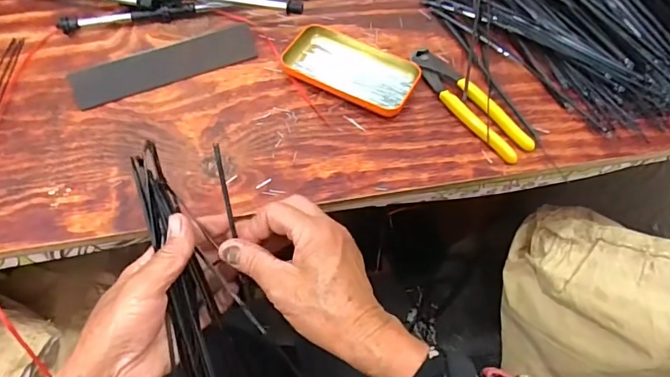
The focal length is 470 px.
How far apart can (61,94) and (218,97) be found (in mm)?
167

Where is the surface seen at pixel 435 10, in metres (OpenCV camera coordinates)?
(0.130, -0.230, 0.608)

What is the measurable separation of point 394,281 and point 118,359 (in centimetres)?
100.1

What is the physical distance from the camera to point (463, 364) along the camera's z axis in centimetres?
30.6

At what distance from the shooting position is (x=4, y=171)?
45.6 centimetres

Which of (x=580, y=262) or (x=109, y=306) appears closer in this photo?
(x=109, y=306)

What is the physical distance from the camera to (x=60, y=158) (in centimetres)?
46.9

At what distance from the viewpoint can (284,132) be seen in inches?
19.41

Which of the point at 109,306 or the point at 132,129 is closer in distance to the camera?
the point at 109,306

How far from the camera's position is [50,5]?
0.600m

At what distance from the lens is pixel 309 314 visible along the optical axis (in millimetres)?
313

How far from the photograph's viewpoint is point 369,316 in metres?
0.314

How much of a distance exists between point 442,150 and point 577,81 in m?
0.194

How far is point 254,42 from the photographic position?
0.560 metres

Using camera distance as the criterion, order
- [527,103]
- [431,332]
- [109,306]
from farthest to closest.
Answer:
[431,332] → [527,103] → [109,306]

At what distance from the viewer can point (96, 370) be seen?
30.1 cm

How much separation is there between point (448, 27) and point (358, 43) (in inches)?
4.99

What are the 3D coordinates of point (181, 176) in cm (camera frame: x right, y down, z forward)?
(-15.0, -1.2, 46.1)

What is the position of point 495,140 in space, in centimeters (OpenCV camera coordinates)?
(16.6, -5.0, 48.7)

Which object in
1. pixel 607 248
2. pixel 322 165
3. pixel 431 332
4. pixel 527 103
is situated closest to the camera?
pixel 322 165

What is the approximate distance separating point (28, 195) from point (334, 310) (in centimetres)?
32.5

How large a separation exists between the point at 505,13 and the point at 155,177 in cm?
46.3

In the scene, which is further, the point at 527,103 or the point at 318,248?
the point at 527,103
